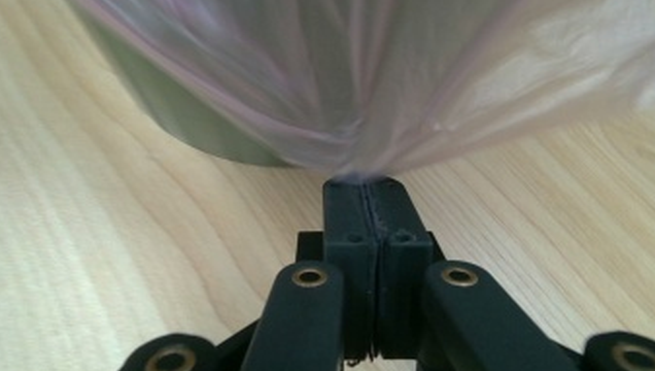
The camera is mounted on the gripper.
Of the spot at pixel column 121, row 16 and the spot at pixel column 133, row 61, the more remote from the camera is the spot at pixel column 133, row 61.
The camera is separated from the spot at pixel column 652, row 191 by 177 millimetres.
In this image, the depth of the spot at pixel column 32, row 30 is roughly 194 millimetres.
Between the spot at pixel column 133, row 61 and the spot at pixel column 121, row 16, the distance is 45 millimetres.
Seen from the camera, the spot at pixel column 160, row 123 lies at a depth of 168 millimetres.
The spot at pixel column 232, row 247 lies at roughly 152 millimetres from the camera.
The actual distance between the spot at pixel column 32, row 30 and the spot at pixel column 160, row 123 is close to 89 millimetres.
